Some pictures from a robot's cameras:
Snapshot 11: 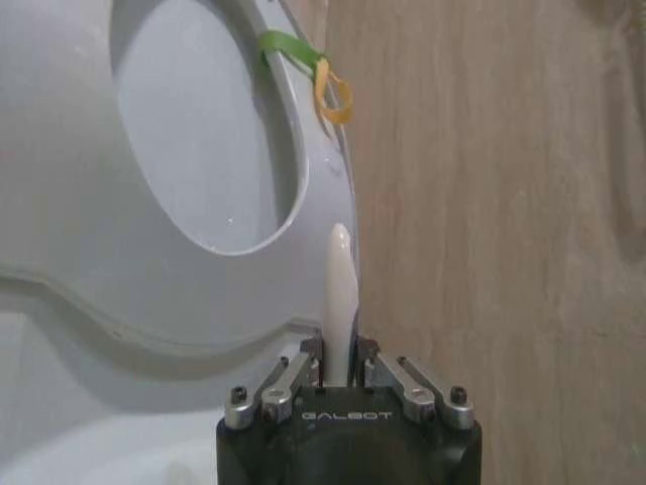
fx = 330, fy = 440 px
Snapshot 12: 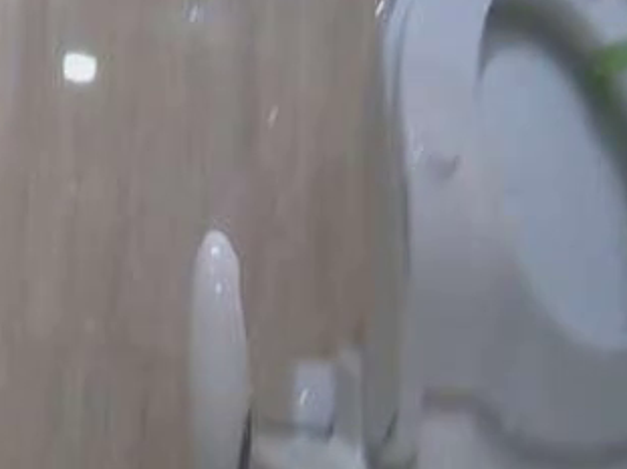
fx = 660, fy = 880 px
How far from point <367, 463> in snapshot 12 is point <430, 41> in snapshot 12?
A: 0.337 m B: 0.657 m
A
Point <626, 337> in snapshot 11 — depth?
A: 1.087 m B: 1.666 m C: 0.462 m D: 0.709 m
C
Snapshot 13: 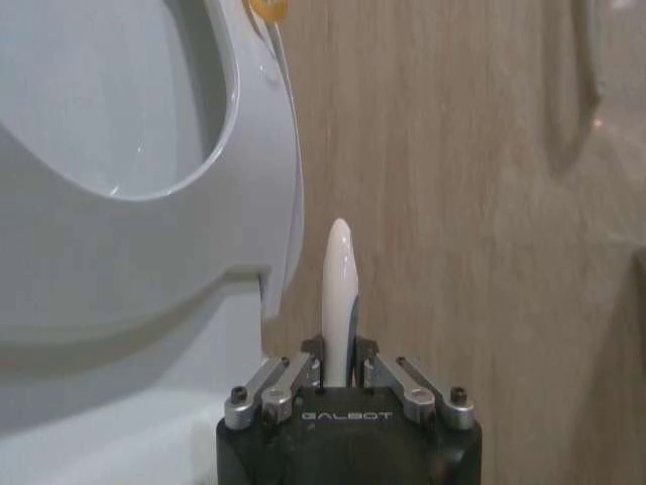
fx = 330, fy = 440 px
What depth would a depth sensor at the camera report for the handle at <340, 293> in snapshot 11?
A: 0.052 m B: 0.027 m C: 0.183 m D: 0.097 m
C
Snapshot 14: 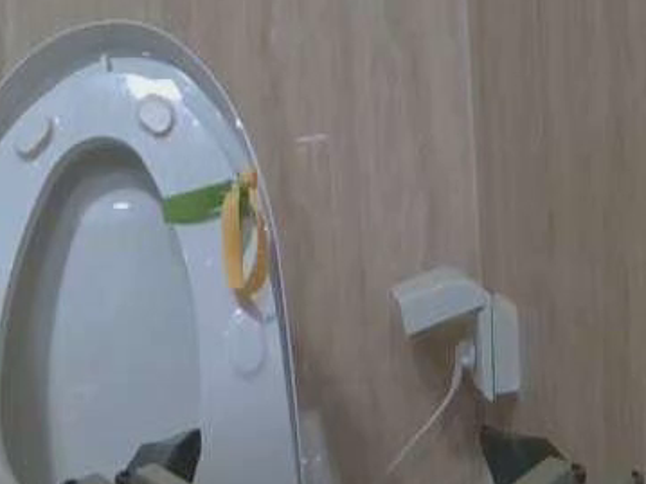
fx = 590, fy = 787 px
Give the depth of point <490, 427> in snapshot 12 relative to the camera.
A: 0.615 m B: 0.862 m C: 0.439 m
A
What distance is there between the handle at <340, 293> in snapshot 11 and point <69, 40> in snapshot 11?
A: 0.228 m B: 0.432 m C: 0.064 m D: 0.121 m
A
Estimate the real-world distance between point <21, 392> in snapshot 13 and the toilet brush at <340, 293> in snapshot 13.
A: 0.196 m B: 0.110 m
A
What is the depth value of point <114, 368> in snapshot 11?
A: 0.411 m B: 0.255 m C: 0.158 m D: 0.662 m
B
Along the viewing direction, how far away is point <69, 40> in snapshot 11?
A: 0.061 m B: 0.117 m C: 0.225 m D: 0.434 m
C
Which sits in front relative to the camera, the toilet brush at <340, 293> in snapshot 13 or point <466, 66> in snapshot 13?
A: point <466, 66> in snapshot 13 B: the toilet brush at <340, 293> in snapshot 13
B
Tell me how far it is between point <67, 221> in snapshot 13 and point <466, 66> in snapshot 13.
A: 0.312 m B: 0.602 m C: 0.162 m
B
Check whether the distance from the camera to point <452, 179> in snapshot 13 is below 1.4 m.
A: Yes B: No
A
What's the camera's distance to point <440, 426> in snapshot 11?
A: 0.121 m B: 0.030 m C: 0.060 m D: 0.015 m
A
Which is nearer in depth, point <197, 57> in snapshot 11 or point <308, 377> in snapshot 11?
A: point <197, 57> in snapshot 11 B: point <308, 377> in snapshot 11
B
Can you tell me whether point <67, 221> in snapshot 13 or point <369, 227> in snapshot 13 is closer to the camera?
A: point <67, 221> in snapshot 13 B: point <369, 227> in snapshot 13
A
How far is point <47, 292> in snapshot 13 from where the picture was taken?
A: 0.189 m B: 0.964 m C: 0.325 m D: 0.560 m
A
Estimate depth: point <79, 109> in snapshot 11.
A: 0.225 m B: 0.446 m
A
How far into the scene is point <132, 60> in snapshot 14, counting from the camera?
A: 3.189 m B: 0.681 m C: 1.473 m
B
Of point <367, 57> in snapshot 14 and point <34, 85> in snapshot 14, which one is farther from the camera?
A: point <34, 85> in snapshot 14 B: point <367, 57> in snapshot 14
B
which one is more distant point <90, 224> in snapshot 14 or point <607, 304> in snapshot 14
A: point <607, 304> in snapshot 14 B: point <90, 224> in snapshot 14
B
